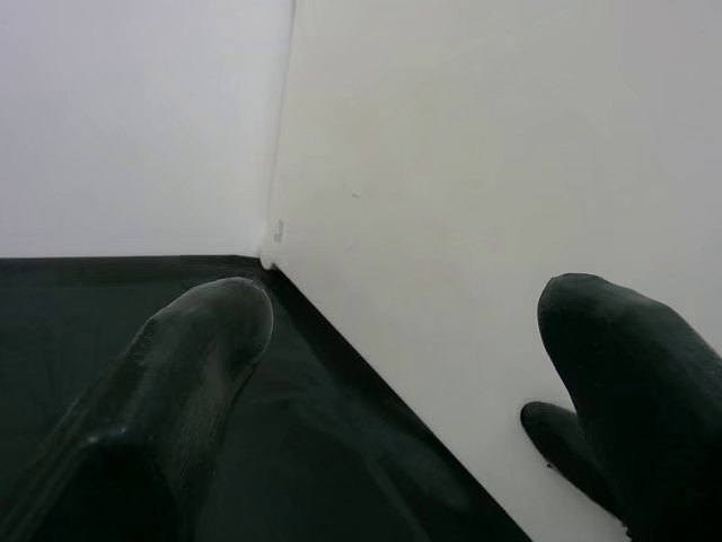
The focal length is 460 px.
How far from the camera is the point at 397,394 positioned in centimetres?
38.8

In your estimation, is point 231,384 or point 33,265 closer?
point 231,384

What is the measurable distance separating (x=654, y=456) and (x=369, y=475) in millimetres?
267

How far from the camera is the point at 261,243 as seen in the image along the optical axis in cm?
56.8

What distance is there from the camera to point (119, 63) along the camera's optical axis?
432 millimetres

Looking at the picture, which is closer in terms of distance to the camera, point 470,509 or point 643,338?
point 643,338

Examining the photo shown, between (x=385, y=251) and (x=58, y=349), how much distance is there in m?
0.29

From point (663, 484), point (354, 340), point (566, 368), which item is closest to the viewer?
point (663, 484)

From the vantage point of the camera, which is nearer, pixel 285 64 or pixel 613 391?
pixel 613 391

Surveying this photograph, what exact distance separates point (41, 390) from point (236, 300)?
347 mm

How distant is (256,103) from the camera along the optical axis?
50.1 cm

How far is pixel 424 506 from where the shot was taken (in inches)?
11.33

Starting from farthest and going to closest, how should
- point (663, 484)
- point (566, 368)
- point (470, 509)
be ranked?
point (470, 509), point (566, 368), point (663, 484)

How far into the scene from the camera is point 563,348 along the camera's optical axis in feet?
0.29

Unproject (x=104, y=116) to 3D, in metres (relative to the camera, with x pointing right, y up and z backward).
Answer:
(-0.255, 0.149, -0.443)

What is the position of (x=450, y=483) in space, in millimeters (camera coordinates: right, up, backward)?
(57, -142, -304)

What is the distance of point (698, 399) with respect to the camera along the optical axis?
0.06 meters

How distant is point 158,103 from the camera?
1.510ft

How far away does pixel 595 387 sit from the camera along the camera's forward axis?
0.264 feet

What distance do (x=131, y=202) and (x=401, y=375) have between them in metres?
0.34

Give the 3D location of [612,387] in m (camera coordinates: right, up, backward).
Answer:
(0.041, -0.020, -0.076)

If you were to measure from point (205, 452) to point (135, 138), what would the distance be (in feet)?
1.56

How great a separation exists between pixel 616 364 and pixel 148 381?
0.07 m
